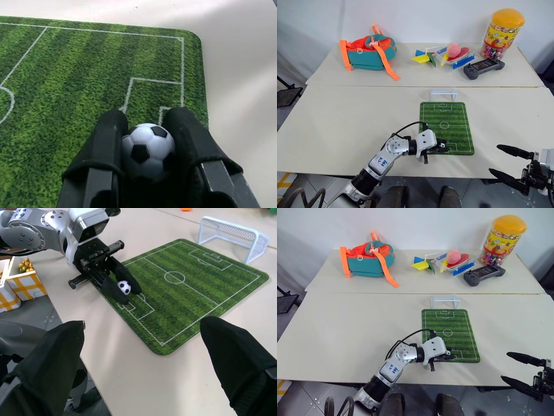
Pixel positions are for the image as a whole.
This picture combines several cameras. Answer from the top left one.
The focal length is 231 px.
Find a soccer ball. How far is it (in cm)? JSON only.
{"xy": [147, 151], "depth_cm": 7.5}
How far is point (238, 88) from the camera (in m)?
0.14
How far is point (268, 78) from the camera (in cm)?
14.1
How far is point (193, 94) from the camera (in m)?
0.13
